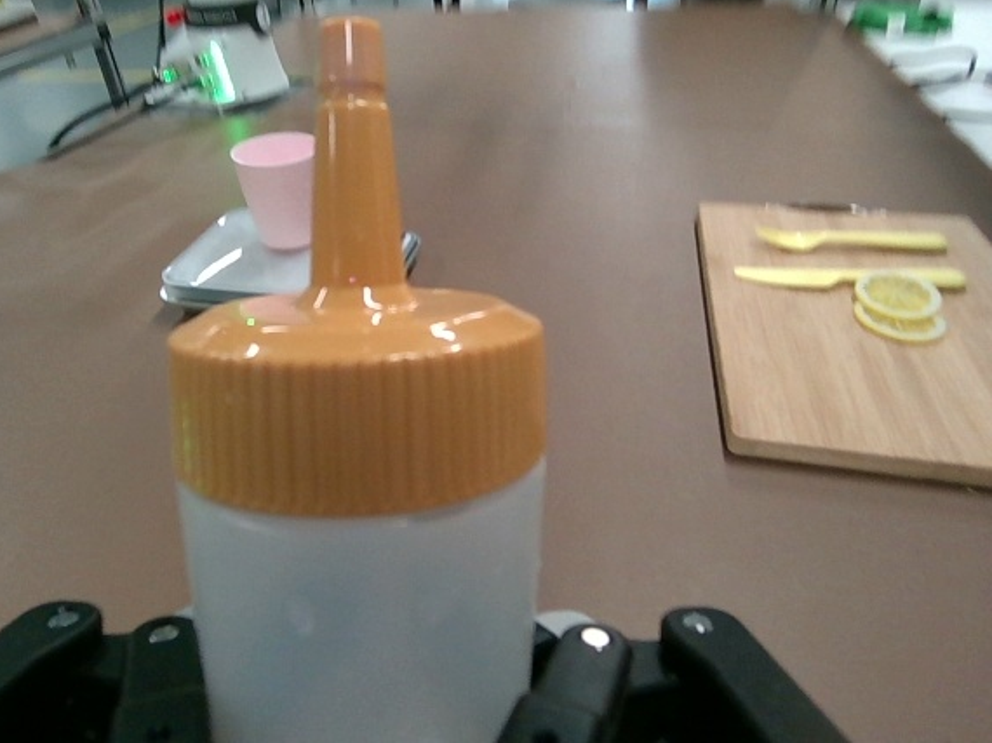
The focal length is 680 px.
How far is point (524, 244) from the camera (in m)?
0.654
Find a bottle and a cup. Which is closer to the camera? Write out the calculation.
Bottle: at (359, 416), depth ~ 7.9 cm
Cup: at (274, 164), depth ~ 53.6 cm
Depths: 7.9 < 53.6
Closer to the camera: bottle
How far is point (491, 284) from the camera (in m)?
0.599
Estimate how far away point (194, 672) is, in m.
0.103
